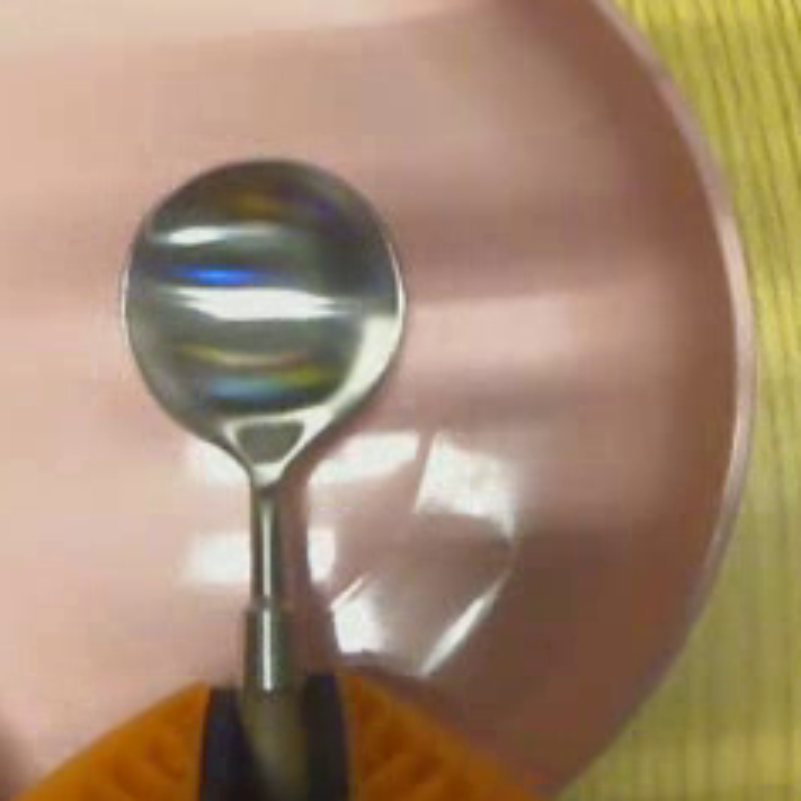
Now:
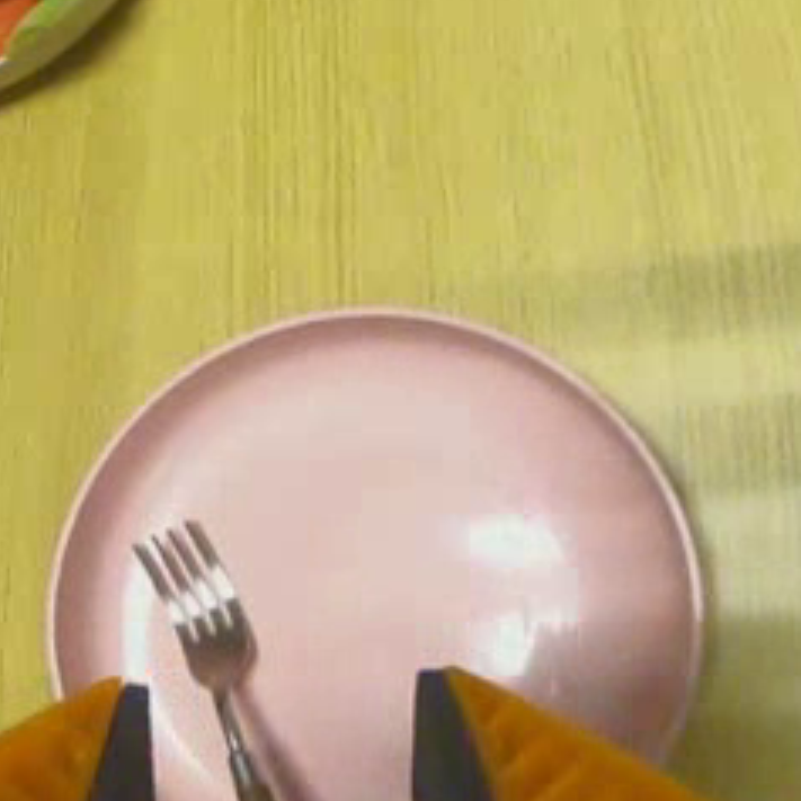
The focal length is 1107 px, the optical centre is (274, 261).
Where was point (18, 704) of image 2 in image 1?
out of view
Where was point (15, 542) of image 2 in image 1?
out of view
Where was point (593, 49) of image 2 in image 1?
out of view
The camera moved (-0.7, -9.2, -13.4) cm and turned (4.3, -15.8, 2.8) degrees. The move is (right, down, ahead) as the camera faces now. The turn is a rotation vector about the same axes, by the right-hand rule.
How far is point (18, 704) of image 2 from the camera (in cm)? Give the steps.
Same point in image 1: out of view, so can't triangulate
Depth ≈ 33.6 cm
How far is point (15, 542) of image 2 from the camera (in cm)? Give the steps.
Same point in image 1: out of view, so can't triangulate
Depth ≈ 36.3 cm
